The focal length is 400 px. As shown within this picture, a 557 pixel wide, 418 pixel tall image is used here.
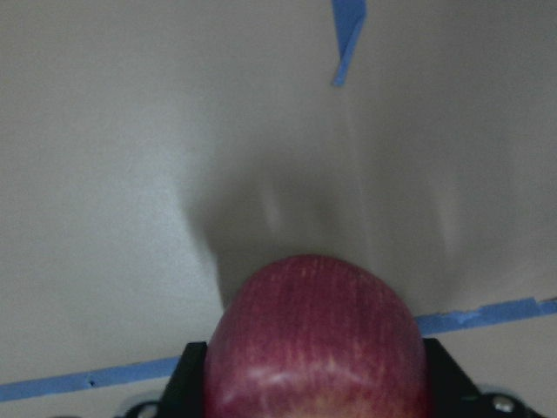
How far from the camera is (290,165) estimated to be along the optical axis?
0.139m

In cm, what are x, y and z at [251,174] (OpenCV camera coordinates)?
(-1.0, -1.2, 14.1)

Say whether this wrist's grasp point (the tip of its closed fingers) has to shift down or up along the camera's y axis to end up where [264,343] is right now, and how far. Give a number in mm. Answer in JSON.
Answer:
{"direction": "up", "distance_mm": 17}

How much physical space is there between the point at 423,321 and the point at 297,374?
0.071 meters

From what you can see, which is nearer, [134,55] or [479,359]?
[134,55]

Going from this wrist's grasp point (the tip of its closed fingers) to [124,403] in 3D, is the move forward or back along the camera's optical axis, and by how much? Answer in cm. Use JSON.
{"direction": "forward", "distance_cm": 2.5}

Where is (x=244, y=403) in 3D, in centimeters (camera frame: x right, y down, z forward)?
(-1.1, 5.7, 11.9)

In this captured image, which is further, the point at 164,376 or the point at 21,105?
the point at 164,376

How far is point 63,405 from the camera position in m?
0.187

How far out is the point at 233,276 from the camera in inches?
6.18

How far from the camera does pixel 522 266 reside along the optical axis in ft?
0.491

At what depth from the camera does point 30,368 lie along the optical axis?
180 millimetres

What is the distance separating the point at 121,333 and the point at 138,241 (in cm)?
4.5

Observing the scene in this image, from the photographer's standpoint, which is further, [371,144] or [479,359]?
[479,359]

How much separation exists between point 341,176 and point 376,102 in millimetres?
27

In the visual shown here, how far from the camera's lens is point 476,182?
0.138 meters

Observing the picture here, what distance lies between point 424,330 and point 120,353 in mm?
128

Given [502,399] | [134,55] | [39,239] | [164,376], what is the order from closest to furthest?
[502,399] → [134,55] → [39,239] → [164,376]

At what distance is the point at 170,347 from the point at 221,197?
0.239 ft

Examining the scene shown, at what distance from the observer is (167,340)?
0.558ft

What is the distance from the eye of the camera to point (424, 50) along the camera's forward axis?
12.3 cm

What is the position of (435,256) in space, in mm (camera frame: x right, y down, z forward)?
(57, 18, 150)

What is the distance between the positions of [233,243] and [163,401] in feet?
0.192

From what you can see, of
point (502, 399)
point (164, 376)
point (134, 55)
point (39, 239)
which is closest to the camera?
point (502, 399)

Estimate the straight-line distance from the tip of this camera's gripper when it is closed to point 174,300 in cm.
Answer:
5.8

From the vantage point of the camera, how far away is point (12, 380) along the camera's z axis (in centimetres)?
18.3

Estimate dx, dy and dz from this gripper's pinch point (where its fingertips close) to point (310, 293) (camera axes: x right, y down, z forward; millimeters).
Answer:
(-2, -30, -30)
